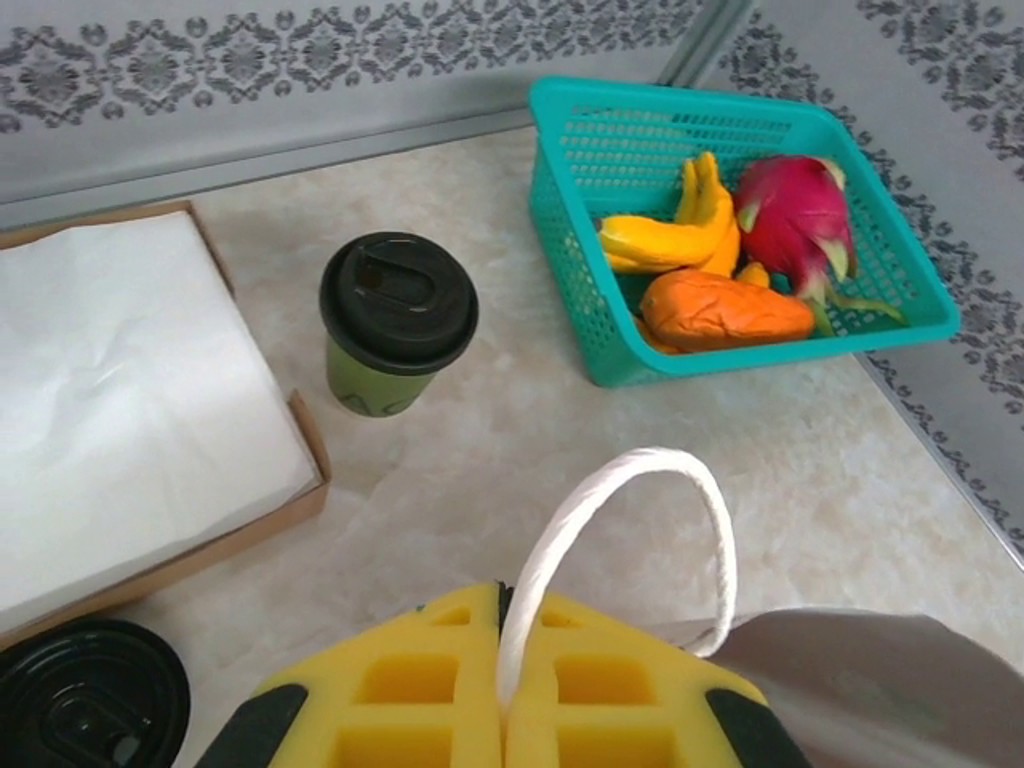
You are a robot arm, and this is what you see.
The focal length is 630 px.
How wide is the takeout coffee, so I know how far to open the claw? Roughly is fine.
Answer:
0.08 meters
Is the takeout coffee or is the table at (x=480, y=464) the farther one from the camera?
Answer:
The table
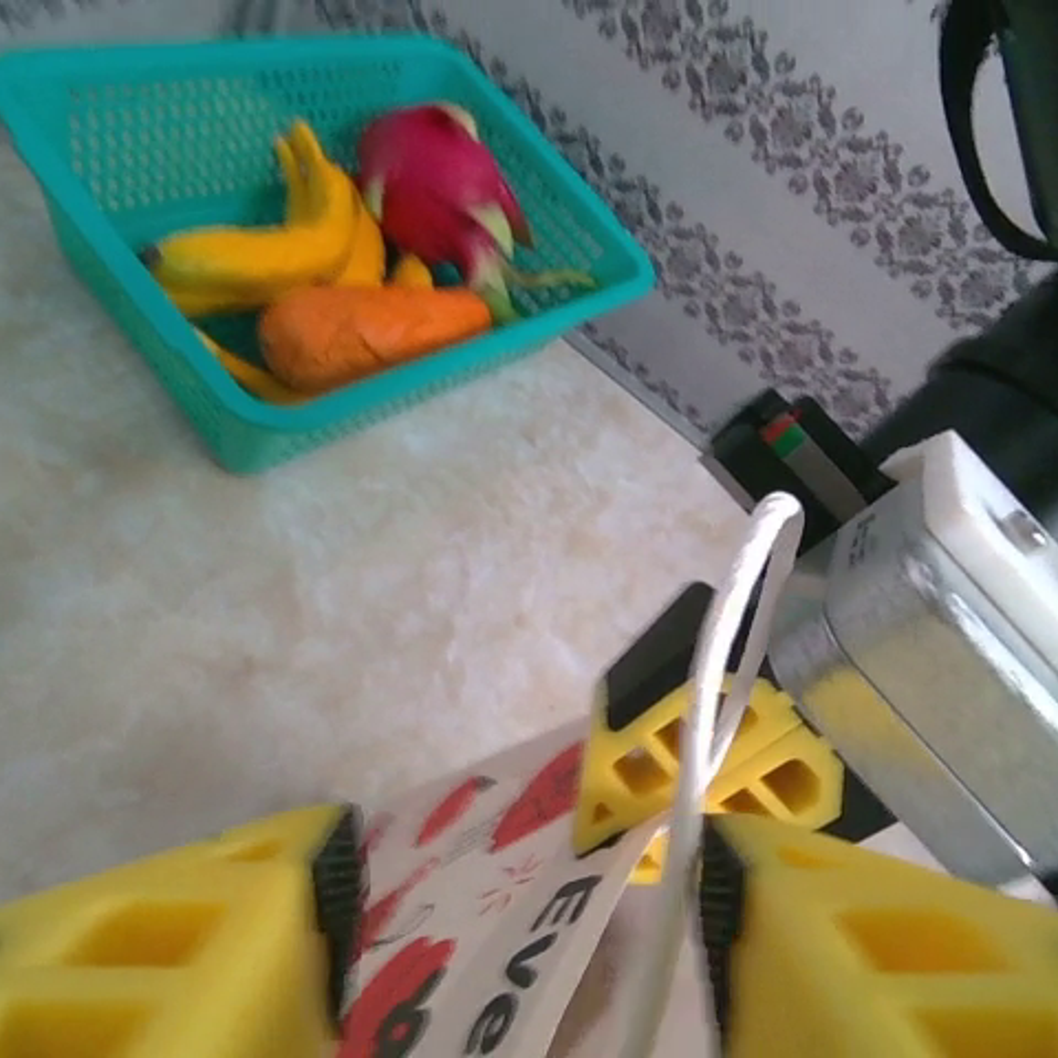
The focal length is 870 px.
How wide is the dragon fruit, so I know how far to open the claw? Roughly is fine.
Answer:
0.09 meters
